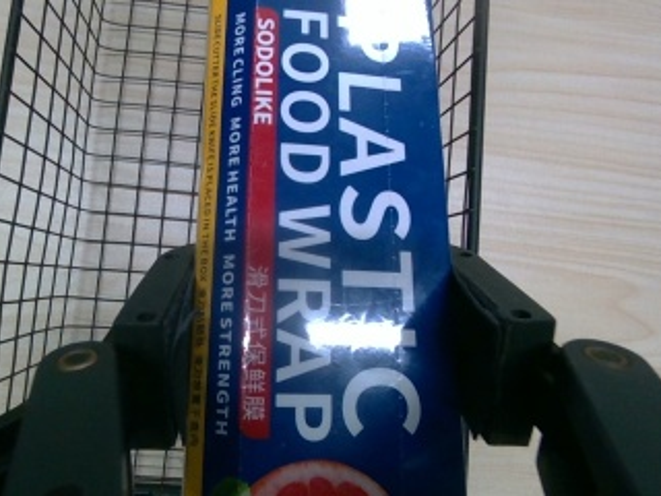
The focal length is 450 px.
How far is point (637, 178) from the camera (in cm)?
22.9
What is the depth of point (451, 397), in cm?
8.1
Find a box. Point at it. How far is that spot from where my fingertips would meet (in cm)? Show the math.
Where the fingertips would meet: at (311, 273), depth ~ 11.2 cm
Box: at (323, 416), depth ~ 7.7 cm
Ahead = object depth - fingertip depth = 7.7 - 11.2 = -3.5 cm
Right of the fingertips ~ -0.1 cm
Down from the fingertips ~ 2.3 cm
Straight-line distance = sqrt(ahead**2 + right**2 + down**2) = sqrt((-3.5)**2 + (-0.1)**2 + 2.3**2) = 4.2 cm
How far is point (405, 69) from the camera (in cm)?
9.6
